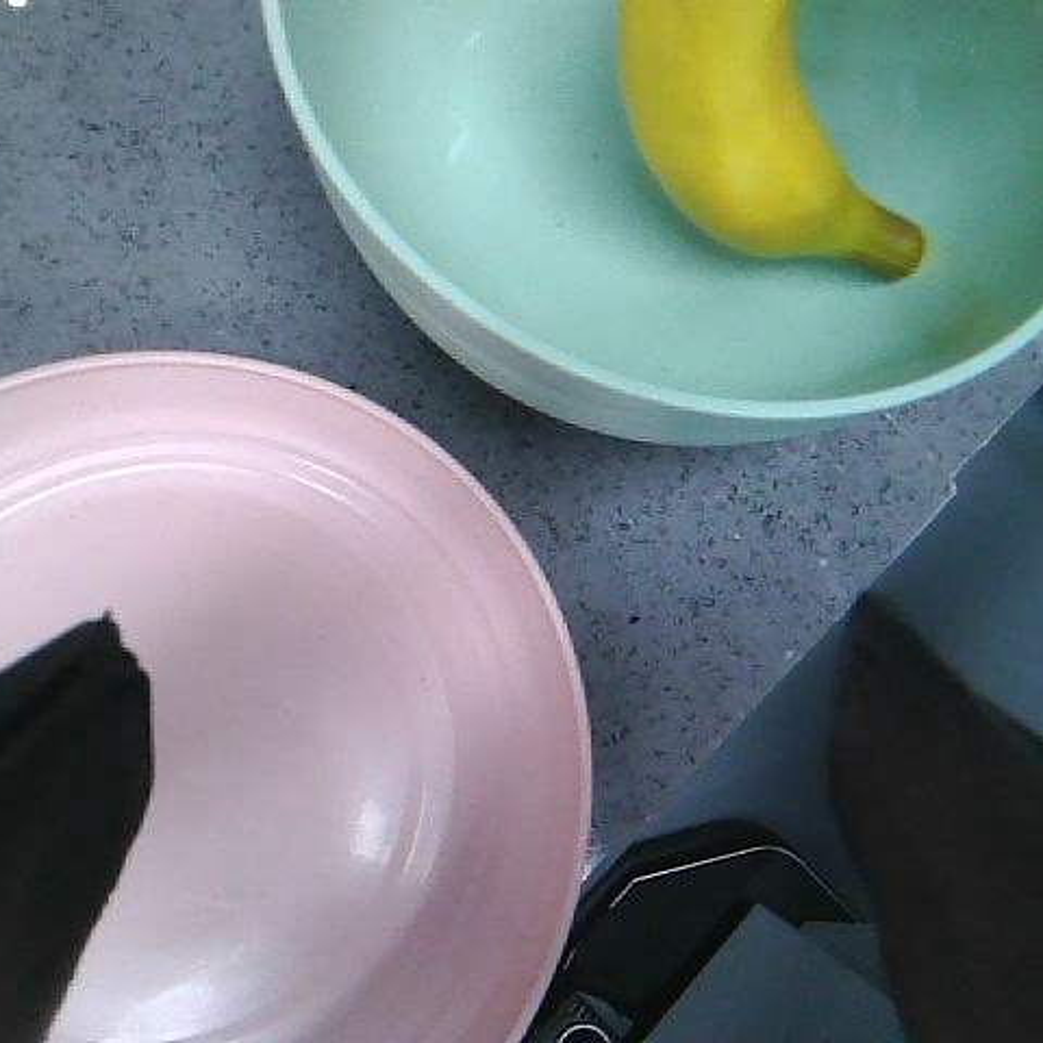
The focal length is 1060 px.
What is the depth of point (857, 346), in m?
0.271
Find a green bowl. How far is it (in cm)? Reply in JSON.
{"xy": [485, 179], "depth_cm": 30.1}
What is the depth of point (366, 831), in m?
0.258
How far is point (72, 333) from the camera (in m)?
0.291
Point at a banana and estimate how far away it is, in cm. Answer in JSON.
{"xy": [731, 135], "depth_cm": 26.6}
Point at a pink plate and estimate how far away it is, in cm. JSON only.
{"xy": [355, 863], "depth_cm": 25.5}
